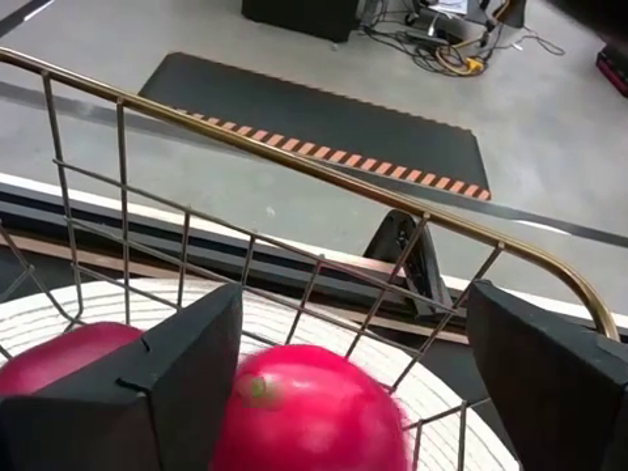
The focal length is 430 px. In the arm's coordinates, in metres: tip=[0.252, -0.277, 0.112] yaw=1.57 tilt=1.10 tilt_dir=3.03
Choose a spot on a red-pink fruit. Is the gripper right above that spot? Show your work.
Red-pink fruit: pixel (54, 359)
Spot straight below the gripper: (292, 442)
Offset right in the image ≈ -0.086 m
Offset up in the image ≈ 0.000 m
Image right, in the arm's axes = (cos(yaw), sin(yaw)) = (cos(1.57), sin(1.57)) = (0.001, 1.000)
Image up, in the arm's axes = (-sin(yaw), cos(yaw)) = (-1.000, 0.001)
Move = offset right × image right + offset up × image up = -0.086 × (0.001, 1.000) + 0.000 × (-1.000, 0.001) = (0.000, -0.086) m
New position = tip + move = (0.252, -0.277) + (0.000, -0.086) = (0.252, -0.363) m
Distance to move = √(0.000² + (-0.086)²) = 0.086 m
Lined up (within 0.02 m)? 0.086 ≥ 0.02, so no
